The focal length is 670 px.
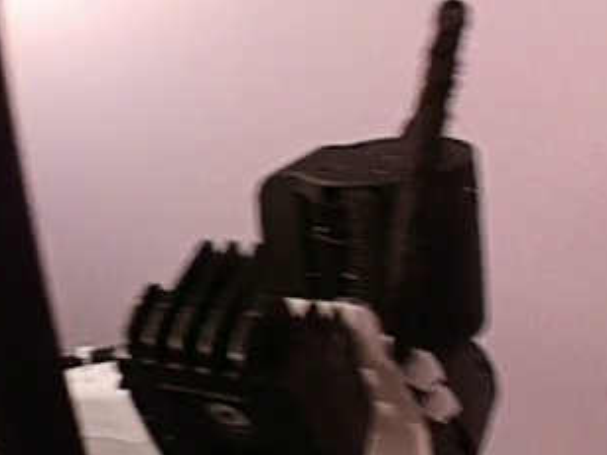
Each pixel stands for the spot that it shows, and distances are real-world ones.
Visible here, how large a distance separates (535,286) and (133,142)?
351 mm

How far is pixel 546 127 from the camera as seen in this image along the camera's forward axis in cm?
49.9

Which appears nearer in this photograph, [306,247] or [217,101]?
[306,247]

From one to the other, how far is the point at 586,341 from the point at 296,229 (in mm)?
422

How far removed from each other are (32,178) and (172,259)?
0.480 feet

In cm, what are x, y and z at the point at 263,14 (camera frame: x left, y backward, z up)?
(2.9, -50.7, 16.6)

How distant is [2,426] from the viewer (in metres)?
0.065

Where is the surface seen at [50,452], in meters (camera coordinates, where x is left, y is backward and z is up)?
(0.028, -0.067, -0.024)

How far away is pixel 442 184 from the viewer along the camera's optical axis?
19.1cm

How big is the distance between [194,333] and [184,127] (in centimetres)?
45.0

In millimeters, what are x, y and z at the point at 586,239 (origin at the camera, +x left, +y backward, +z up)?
(-230, -516, -6)

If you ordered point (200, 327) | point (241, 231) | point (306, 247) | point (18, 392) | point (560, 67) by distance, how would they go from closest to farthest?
point (18, 392) < point (200, 327) < point (306, 247) < point (560, 67) < point (241, 231)

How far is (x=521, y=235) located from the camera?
521mm

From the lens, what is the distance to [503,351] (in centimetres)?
54.5

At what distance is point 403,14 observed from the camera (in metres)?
0.495

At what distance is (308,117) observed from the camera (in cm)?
52.1

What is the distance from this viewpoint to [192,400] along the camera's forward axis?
4.28 inches

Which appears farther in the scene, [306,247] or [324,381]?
[306,247]

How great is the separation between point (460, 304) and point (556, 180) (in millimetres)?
349

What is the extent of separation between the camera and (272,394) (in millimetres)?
101

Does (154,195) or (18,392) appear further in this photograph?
(154,195)

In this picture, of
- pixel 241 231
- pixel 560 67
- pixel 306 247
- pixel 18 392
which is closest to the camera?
pixel 18 392

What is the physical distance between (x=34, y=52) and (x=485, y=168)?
385 mm
